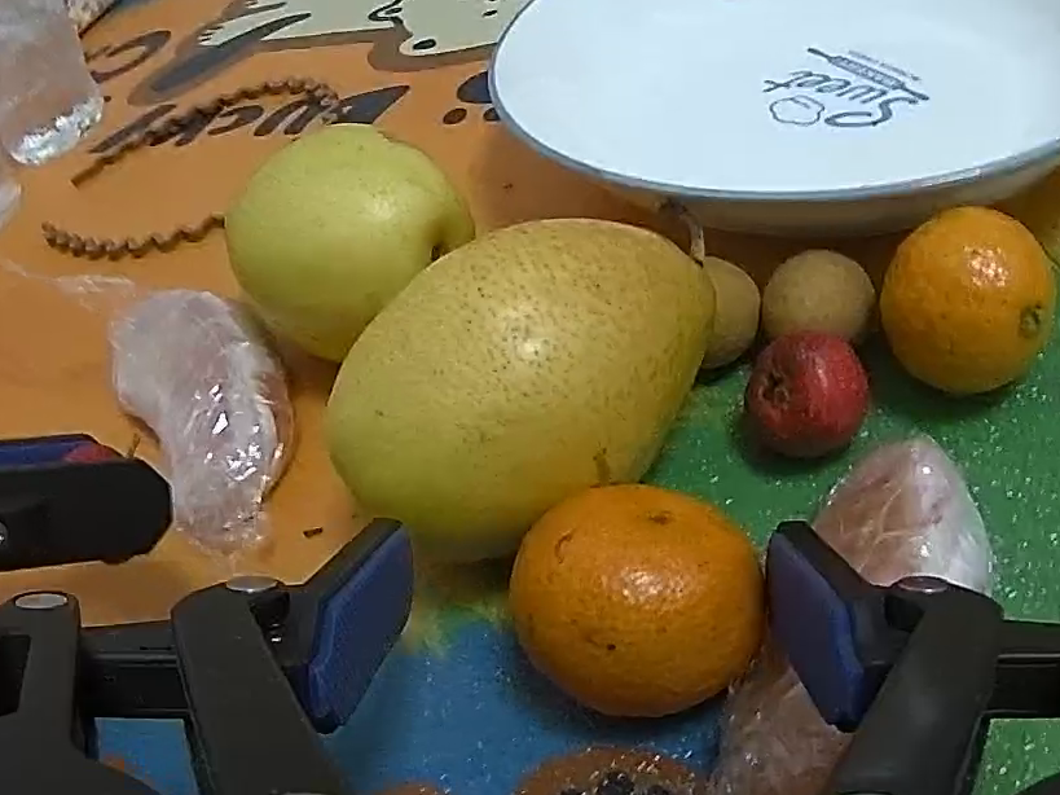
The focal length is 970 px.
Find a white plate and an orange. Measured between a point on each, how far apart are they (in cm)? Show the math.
White plate: pixel (850, 58), depth ≈ 31.3 cm
Orange: pixel (634, 589), depth ≈ 14.9 cm
Offset across the image ≈ 15.3 cm
Depth offset = 31.3 − 14.9 = 16.4 cm
Total distance = √(offset across the image² + depth offset²) = √(15.3² + 16.4²) = 22.4 cm
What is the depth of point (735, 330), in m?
0.213
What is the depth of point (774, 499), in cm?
19.7
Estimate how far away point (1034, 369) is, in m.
0.204
